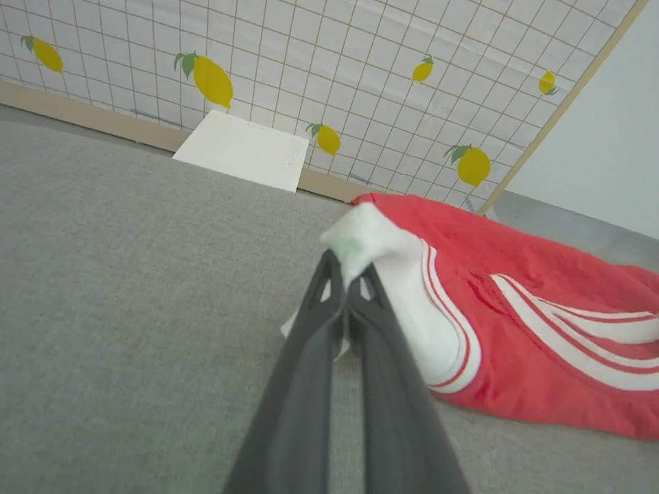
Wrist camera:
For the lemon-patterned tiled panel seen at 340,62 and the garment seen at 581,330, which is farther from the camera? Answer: lemon-patterned tiled panel
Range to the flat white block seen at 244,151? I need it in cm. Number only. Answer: 64.2
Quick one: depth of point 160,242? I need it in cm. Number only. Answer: 18.8
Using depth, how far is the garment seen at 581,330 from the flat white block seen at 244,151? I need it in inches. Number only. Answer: 23.3
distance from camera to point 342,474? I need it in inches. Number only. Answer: 5.2
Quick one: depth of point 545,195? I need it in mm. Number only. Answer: 1011
